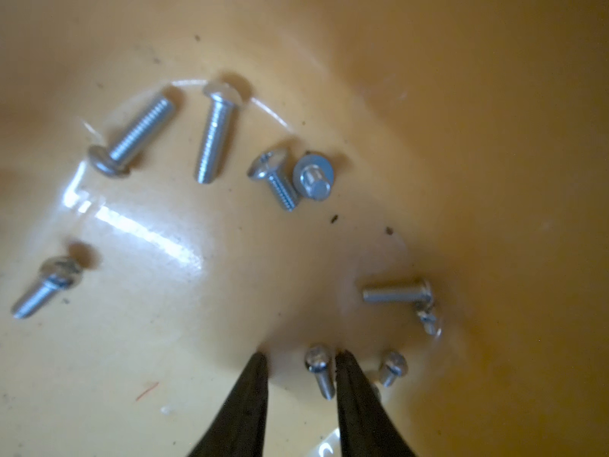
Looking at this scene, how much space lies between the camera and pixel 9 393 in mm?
87

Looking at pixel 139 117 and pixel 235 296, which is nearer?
pixel 139 117

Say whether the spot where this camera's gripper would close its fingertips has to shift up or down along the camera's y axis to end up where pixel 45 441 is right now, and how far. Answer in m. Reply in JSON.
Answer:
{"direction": "down", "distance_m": 0.026}

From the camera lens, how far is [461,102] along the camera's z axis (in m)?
0.075

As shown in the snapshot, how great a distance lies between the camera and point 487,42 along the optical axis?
0.232ft

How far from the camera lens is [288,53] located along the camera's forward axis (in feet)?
0.214

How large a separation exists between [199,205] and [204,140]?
1.7cm

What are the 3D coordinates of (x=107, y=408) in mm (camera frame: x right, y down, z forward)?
(-74, 62, 94)

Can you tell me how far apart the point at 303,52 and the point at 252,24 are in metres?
0.014

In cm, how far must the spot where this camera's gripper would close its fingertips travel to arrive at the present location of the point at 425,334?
4.8

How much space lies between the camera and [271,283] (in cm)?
8.5

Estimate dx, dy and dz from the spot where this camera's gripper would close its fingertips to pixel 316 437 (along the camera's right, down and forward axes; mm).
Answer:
(7, 35, 17)

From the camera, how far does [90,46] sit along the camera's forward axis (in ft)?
0.193

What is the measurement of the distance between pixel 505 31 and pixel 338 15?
0.047 m

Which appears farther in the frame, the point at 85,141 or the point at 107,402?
the point at 107,402

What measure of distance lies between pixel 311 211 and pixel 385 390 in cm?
7.2

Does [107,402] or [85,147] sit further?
[107,402]

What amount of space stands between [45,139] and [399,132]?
9.6 cm

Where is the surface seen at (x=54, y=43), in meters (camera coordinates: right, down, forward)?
(-0.059, -0.041, 0.058)

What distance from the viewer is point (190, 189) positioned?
0.072 m

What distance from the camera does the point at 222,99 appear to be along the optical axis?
6.5cm

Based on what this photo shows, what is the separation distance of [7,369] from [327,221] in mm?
117

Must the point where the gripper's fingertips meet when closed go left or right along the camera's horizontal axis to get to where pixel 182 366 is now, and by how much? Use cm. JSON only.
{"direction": "left", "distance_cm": 4.2}

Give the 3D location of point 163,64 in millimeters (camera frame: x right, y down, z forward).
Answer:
(-35, -38, 62)

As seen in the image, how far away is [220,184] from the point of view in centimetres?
7.3
